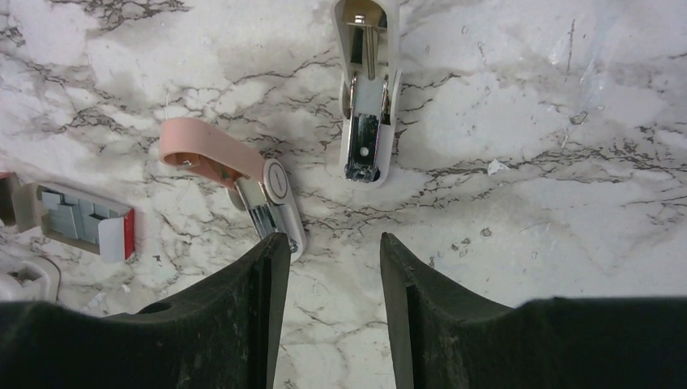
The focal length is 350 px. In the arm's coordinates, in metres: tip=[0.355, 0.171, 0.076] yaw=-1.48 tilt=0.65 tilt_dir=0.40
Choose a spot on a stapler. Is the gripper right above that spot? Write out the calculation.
Stapler: pixel (198, 149)
Going straight down, the gripper lands at: (360, 202)
Error right in the picture ≈ -0.055 m
Error up in the picture ≈ 0.039 m
Picture right, in the arm's axes = (cos(yaw), sin(yaw)) = (cos(-1.48), sin(-1.48)) = (0.091, -0.996)
Picture up, in the arm's axes = (-sin(yaw), cos(yaw)) = (0.996, 0.091)
Move = error right × picture right + error up × picture up = -0.055 × (0.091, -0.996) + 0.039 × (0.996, 0.091) = (0.034, 0.058) m
Goal = tip + move = (0.355, 0.171) + (0.034, 0.058) = (0.389, 0.229) m
Distance to move = √(0.034² + 0.058²) = 0.067 m
Lined up (within 0.02 m)? 0.067 ≥ 0.02, so no
